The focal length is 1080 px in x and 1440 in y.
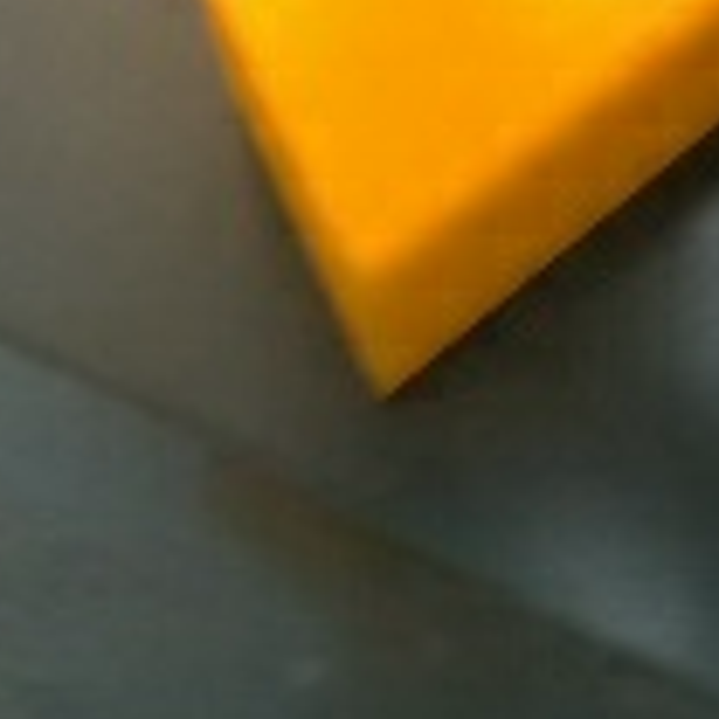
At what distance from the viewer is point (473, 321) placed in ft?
0.50

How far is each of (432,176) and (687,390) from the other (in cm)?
5.0

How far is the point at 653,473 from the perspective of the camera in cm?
15.6

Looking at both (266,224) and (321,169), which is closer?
(321,169)

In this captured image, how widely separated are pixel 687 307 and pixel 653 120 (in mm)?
28

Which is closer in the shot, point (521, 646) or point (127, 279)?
point (521, 646)

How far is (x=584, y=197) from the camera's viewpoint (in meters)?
0.15

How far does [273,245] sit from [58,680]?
0.07m

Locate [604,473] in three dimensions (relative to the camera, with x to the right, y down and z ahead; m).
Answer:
(0.036, 0.013, 0.157)

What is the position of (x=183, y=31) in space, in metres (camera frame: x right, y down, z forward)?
(-0.030, -0.043, 0.189)

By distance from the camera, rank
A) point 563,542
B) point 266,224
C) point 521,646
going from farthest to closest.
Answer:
1. point 266,224
2. point 563,542
3. point 521,646

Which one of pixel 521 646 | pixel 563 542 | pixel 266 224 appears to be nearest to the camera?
pixel 521 646

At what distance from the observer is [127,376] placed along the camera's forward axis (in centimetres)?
17.2

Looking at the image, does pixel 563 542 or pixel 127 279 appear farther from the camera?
pixel 127 279

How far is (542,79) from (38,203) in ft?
0.29

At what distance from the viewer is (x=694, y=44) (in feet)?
0.46

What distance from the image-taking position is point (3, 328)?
6.96 inches

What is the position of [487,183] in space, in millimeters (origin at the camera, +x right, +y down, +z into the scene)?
(16, -17, 137)

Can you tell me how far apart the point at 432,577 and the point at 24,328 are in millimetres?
74

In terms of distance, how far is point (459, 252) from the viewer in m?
0.14

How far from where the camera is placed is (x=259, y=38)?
146mm

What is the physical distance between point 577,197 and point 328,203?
1.38 inches

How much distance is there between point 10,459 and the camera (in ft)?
0.48
